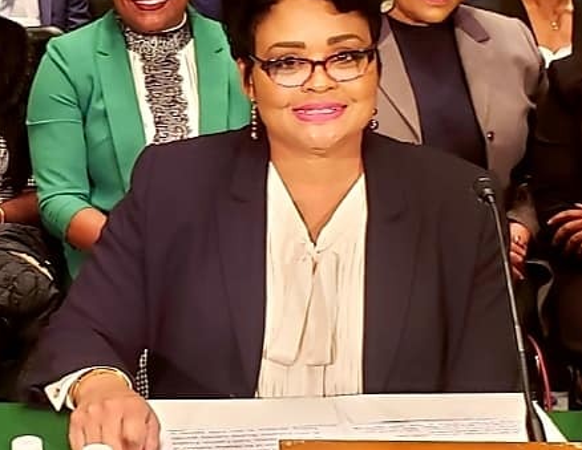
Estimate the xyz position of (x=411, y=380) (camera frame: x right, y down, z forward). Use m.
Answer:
(0.16, 0.21, 1.87)

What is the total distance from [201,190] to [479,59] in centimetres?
120

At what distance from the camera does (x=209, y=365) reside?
1.87m

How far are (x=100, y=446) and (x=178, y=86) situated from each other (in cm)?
176

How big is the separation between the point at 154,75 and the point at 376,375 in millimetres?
1332

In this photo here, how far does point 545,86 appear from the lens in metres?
3.06

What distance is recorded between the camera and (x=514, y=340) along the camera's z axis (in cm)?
176

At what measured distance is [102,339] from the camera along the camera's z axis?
1804mm

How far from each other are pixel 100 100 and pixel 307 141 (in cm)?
119

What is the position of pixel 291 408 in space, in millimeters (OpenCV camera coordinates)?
(0, 230, 1706)

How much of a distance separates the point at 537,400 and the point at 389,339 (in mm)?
370

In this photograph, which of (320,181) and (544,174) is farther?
(544,174)

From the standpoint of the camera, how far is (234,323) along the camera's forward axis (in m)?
1.86

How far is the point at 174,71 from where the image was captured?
3013mm

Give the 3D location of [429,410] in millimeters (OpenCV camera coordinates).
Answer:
(171, 230, 1698)

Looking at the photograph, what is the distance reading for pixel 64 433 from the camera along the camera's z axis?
1692 mm

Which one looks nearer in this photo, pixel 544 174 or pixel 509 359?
pixel 509 359

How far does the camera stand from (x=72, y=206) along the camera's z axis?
2.85m

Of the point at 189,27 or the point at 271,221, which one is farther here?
the point at 189,27

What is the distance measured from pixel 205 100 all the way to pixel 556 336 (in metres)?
0.90

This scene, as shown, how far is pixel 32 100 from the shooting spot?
2.96m
